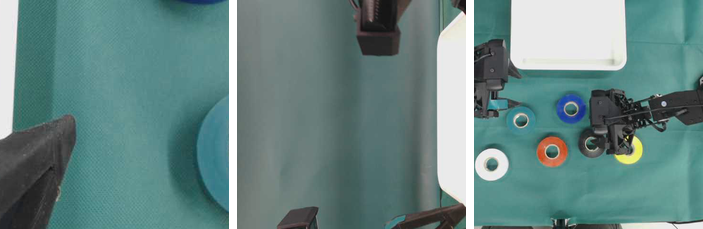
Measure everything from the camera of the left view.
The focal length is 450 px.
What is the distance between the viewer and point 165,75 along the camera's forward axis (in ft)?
0.824

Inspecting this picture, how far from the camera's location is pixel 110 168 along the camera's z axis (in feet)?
0.798

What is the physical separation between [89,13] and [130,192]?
4.09 inches

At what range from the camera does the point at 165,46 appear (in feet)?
0.833

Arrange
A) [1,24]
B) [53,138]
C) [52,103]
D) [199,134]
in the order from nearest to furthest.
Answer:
[53,138] < [1,24] < [199,134] < [52,103]

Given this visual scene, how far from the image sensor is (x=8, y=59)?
0.198 m

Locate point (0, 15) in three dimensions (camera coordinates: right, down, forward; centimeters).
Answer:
(-5.0, -4.4, 20.1)

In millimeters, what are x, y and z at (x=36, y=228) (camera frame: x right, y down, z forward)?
(-23, 33, 134)

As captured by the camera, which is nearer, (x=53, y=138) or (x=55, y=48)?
(x=53, y=138)

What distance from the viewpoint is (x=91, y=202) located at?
0.240 m

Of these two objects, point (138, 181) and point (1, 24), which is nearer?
point (1, 24)

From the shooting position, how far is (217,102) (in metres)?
0.248

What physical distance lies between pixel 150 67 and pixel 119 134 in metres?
0.042

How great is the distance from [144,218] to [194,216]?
0.027 metres

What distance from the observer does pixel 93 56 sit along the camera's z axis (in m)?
0.254

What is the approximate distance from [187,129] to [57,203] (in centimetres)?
8.1

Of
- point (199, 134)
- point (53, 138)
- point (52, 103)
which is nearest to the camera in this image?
point (53, 138)

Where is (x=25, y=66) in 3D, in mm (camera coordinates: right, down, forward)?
(-50, -27, 253)

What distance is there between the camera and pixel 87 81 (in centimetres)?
25.1

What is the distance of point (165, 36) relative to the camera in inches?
10.04

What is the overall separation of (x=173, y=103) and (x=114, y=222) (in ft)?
0.237

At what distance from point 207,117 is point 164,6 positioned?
0.238 ft
